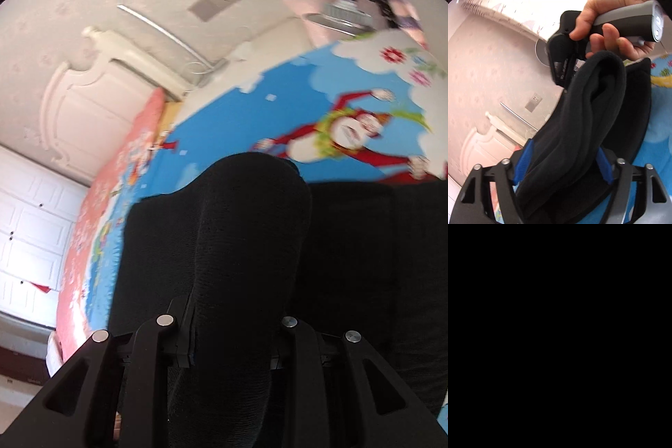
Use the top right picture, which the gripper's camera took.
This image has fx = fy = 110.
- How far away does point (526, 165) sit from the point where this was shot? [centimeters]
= 8.8
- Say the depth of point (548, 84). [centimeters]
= 102.1
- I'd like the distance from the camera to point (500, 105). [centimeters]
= 97.9
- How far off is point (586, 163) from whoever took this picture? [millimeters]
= 97
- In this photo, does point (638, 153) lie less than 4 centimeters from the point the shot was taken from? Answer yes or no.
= no
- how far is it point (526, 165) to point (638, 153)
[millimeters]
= 123
